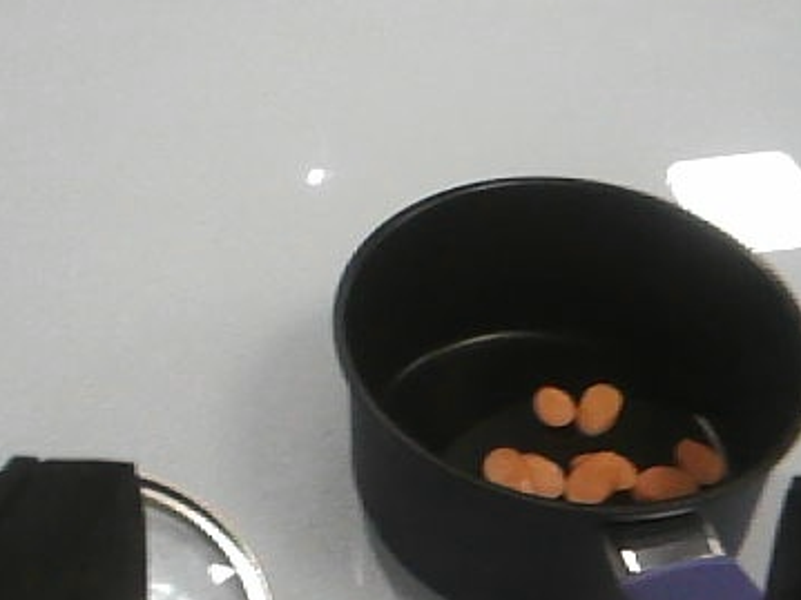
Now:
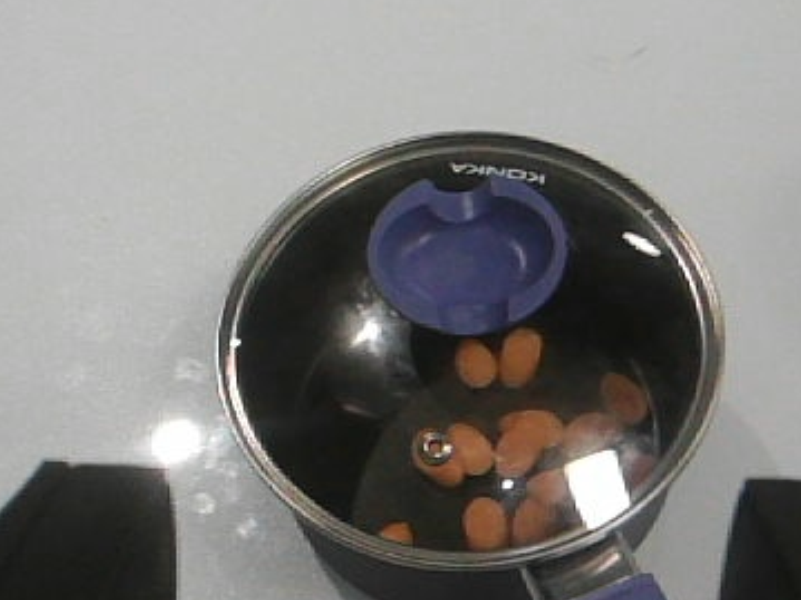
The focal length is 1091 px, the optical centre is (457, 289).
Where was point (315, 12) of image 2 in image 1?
[446, 122]
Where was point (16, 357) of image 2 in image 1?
[122, 338]
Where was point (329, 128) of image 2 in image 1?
hidden
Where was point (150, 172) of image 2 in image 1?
[276, 215]
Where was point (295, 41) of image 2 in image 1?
[425, 140]
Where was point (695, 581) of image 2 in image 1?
out of view
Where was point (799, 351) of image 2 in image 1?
out of view
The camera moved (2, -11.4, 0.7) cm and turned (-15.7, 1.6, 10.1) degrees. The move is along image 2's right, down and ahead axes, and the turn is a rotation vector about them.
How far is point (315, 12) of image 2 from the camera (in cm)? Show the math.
In image 1: (446, 122)
Lens distortion: small
Without the rotation = (446, 122) rotated by (15.7, -1.6, -10.1) degrees = (354, -197)
Shift in y = -197 − 12 = -209 px
Pixels from centre = -197 − 289 = -486 px
Depth = (focal length × move down − pixels from centre × move ahead) ÷ shift = (1091 × (-11.4) − (-486) × 0.7) ÷ (-209) = (-12437.4 − (-340.2)) ÷ (-209) = -12097.2 ÷ (-209) = 57.9 cm
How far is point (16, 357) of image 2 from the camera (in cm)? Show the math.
In image 1: (122, 338)
Lens distortion: small
Without the rotation = (122, 338) rotated by (15.7, -1.6, -10.1) degrees = (69, 99)
Shift in y = 99 − 357 = -258 px
Pixels from centre = 99 − 289 = -190 px
Depth = (focal length × move down − pixels from centre × move ahead) ÷ shift = (1091 × (-11.4) − (-190) × 0.7) ÷ (-258) = (-12437.4 − (-133)) ÷ (-258) = -12304.4 ÷ (-258) = 47.7 cm
